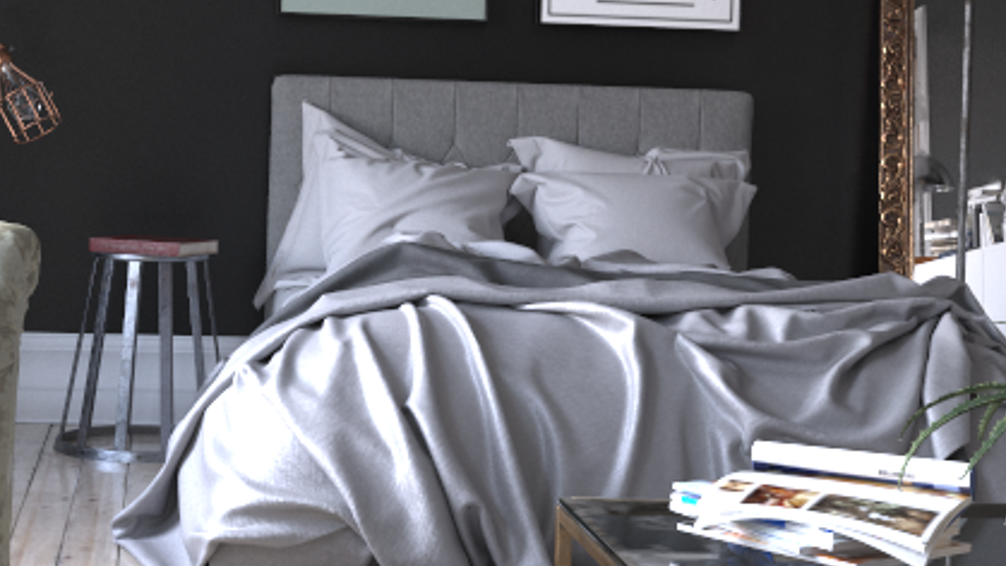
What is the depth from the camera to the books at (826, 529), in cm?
301.6
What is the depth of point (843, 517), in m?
3.028
